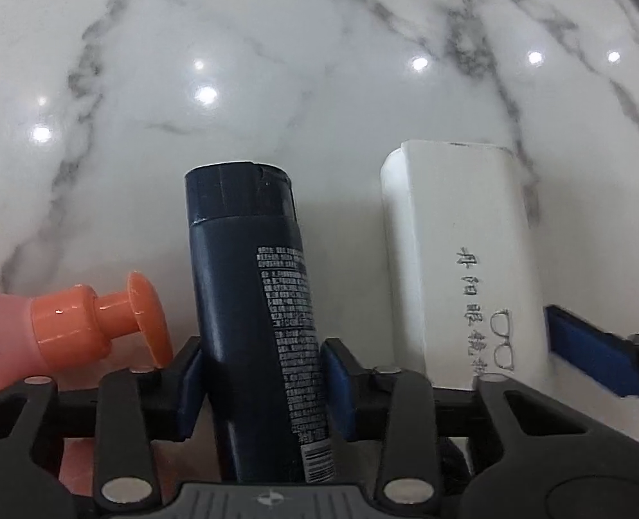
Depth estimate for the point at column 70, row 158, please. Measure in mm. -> Roughly 170 mm.
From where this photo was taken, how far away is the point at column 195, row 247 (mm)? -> Roughly 130 mm.
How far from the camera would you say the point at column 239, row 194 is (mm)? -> Roughly 130 mm.
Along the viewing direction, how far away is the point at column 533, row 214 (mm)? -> Roughly 192 mm.
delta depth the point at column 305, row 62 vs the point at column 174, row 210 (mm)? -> Roughly 29 mm.
